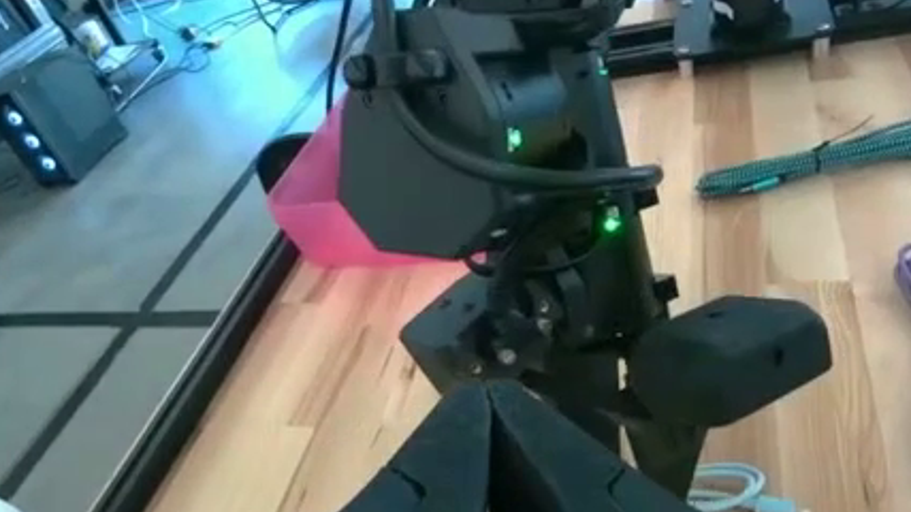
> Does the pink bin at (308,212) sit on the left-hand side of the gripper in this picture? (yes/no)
Yes.
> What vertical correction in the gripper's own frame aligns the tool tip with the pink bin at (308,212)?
Down by 6.5 cm.
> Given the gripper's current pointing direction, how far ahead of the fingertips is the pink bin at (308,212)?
42.0 cm.
